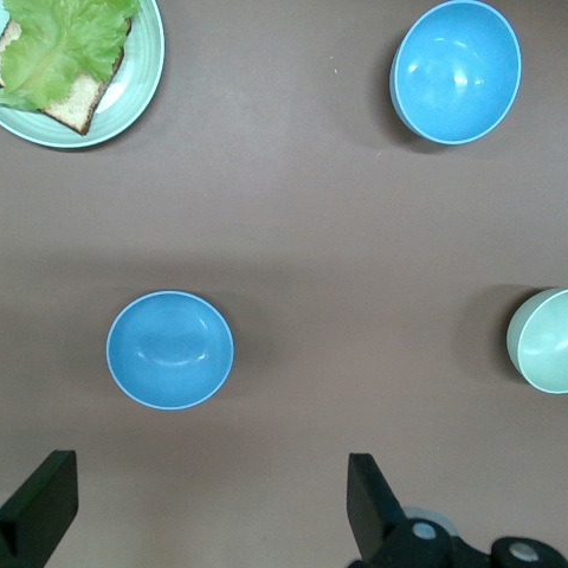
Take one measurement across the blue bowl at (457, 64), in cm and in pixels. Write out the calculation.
Actual span: about 12.9 cm
Opposite edges: (401, 44), (513, 100)
Apparent span = sqrt((513 - 401)^2 + (100 - 44)^2) = 125 px
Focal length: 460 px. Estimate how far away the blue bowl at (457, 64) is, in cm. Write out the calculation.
Depth = focal length * actual span / apparent span = 460 * 12.9 / 125 = 47.5 cm
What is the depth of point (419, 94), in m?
0.49
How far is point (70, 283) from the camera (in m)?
0.51
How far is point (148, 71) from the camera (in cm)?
46.0
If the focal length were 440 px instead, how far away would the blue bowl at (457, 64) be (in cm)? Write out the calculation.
Depth = focal length * actual span / apparent span = 440 * 12.9 / 125 = 45.4 cm
